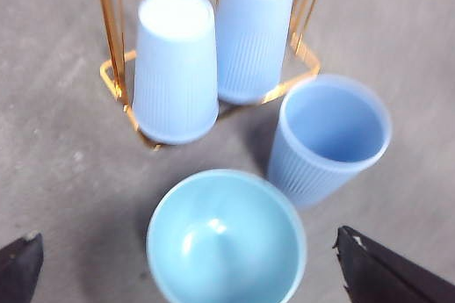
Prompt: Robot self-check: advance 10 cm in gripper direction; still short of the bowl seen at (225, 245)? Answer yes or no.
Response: Yes.

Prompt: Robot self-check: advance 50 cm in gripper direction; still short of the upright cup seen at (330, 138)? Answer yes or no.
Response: No.

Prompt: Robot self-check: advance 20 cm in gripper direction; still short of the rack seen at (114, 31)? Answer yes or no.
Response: Yes.

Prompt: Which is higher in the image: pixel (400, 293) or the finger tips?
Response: The finger tips.

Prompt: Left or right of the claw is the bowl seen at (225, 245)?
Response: Right.

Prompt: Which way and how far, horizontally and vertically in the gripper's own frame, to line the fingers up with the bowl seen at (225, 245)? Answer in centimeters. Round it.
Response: Right: 3 cm; down: 14 cm.

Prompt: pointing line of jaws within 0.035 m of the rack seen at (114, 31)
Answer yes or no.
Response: No.

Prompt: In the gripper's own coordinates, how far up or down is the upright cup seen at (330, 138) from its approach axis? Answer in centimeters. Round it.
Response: Down: 5 cm.

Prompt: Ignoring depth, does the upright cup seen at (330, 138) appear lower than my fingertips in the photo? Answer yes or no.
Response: No.

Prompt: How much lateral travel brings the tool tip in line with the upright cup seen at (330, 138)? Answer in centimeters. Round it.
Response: Right: 13 cm.

